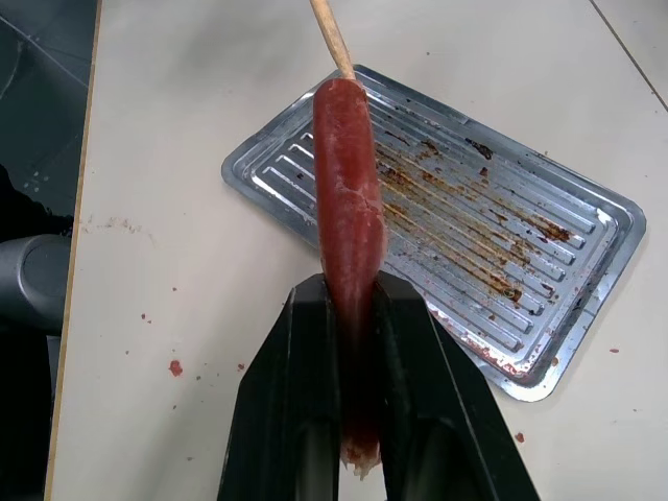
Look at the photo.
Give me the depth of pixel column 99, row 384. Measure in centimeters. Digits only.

21.7

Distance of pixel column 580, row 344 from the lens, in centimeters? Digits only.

21.0

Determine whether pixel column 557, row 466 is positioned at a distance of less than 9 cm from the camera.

no

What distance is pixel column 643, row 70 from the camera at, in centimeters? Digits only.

28.7

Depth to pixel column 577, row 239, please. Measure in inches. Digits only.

9.1

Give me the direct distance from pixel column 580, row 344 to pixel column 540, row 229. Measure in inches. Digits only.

2.6

